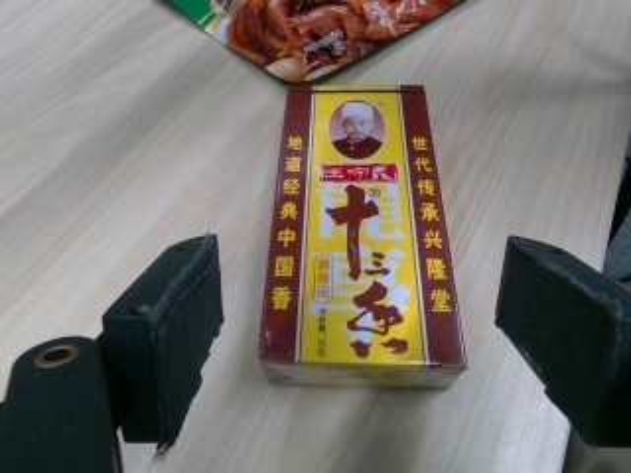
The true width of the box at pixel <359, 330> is 6 cm.
